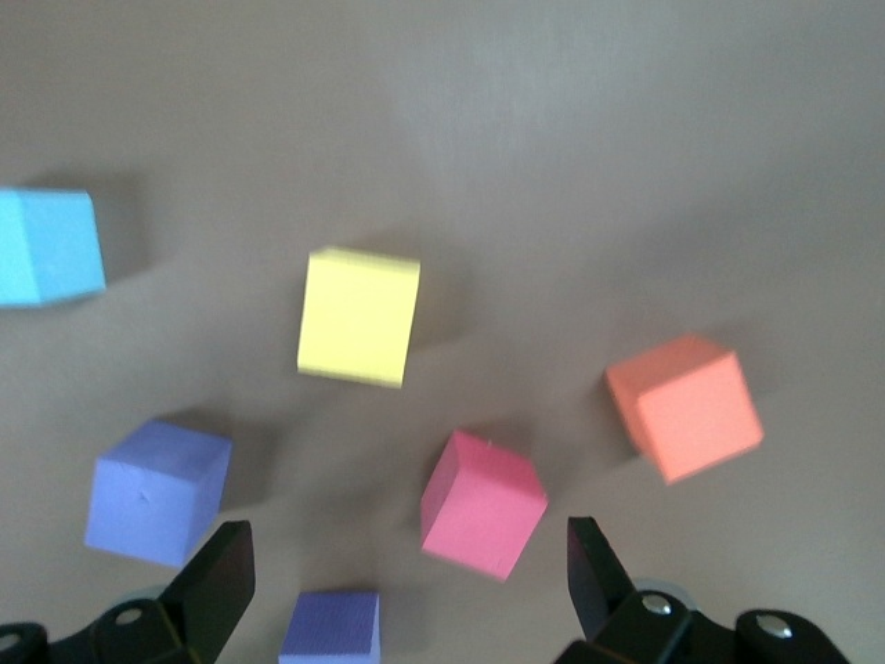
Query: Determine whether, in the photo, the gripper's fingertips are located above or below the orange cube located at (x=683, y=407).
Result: The gripper's fingertips appear below the orange cube located at (x=683, y=407) in the photo.
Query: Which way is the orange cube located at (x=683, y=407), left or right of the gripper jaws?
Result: Easy: right.
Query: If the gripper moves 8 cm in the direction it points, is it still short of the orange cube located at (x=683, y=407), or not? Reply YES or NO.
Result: YES
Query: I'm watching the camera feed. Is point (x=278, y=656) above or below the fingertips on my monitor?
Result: In the 2D image, point (x=278, y=656) is below the fingertips.
